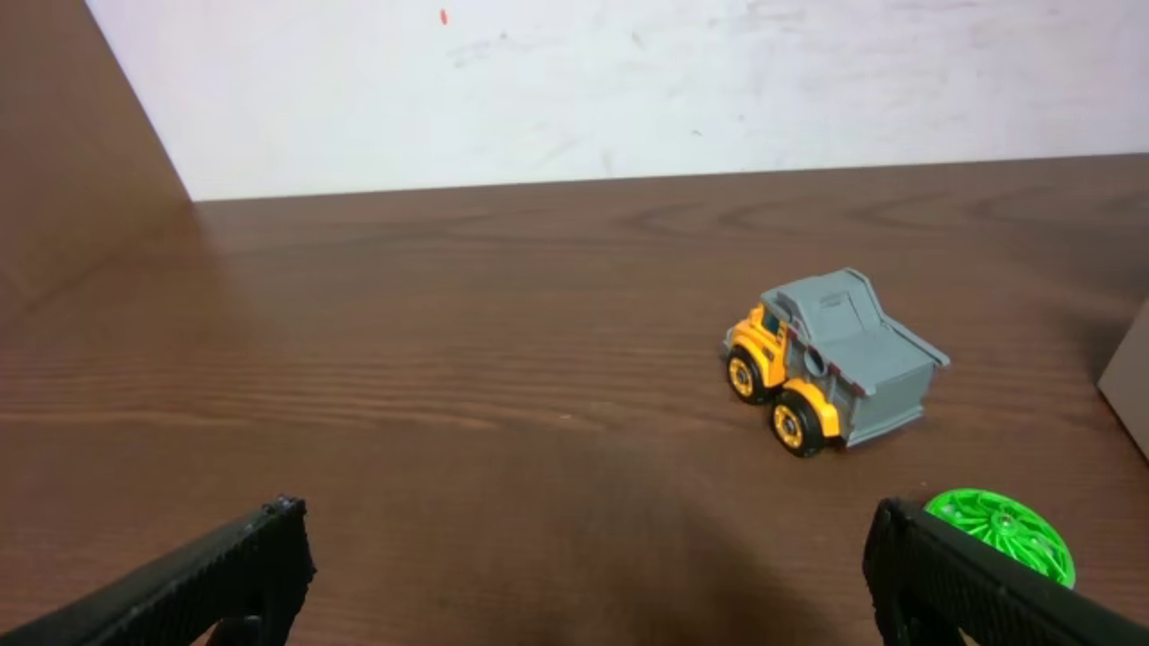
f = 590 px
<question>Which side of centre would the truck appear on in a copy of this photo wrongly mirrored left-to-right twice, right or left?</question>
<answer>right</answer>
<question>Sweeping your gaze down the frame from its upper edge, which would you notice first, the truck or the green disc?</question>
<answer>the truck</answer>
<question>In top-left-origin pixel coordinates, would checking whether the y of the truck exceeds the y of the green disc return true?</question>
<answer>no</answer>
